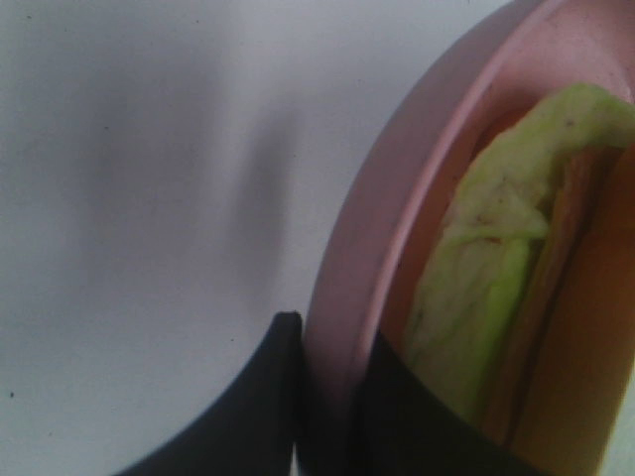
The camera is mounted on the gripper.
what is distance of the spot at pixel <39, 172> to the camera
No need to be exact. Reply in plain English.
Roughly 0.18 metres.
What distance separates the spot at pixel <587, 228> from the camera? No need to be exact. Reply in plain English.
Its depth is about 0.12 metres.
Can you see a pink plate? True or false?
true
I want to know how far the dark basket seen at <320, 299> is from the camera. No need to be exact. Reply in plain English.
I can't see the dark basket here.
Distance of the sandwich seen at <497, 258> from the lens? No need to be exact. Reply in plain English.
That's 0.12 metres.
